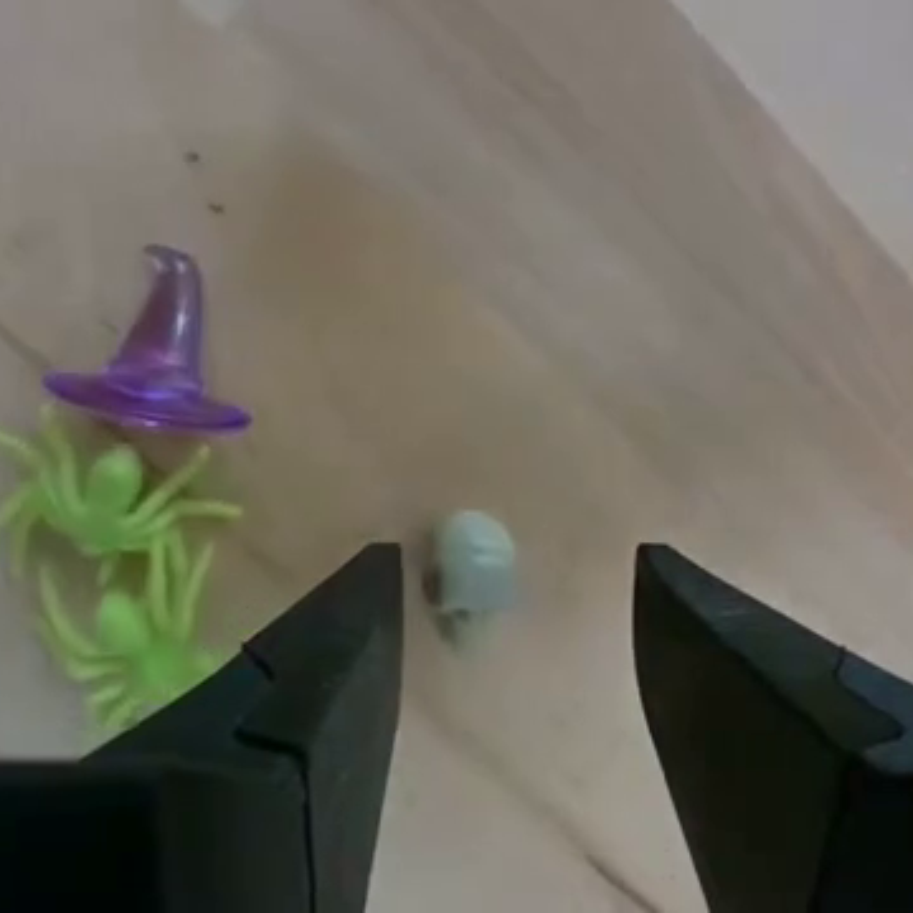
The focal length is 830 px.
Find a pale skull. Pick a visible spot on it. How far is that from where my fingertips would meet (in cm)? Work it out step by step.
Where the fingertips would meet: pixel (539, 596), depth ≈ 10.9 cm
Pale skull: pixel (472, 569), depth ≈ 11.7 cm
Ahead = object depth - fingertip depth = 11.7 - 10.9 = 0.8 cm
Right of the fingertips ≈ -0.9 cm
Down from the fingertips ≈ -0.2 cm
Total distance = √(ahead² + right² + down²) = √(0.8² + (-0.9)² + (-0.2)²) = 1.2 cm
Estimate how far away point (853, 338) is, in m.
0.116
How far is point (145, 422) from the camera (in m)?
0.103
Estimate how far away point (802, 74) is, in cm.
10.8
